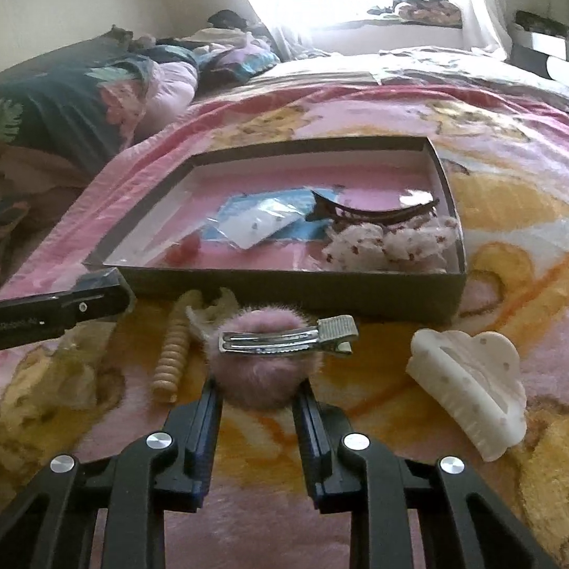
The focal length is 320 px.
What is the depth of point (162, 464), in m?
0.069
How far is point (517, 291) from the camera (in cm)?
16.8
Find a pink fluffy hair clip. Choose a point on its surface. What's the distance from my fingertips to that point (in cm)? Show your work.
Where the fingertips would meet: at (258, 389), depth ≈ 12.9 cm
Pink fluffy hair clip: at (260, 378), depth ≈ 10.5 cm
Forward = object depth − fingertip depth = 10.5 − 12.9 = -2.4 cm
Right of the fingertips ≈ 0.0 cm
Down from the fingertips ≈ -1.1 cm
Total distance = √(forward² + right² + down²) = √((-2.4)² + 0.0² + (-1.1)²) = 2.6 cm
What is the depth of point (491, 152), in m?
0.298
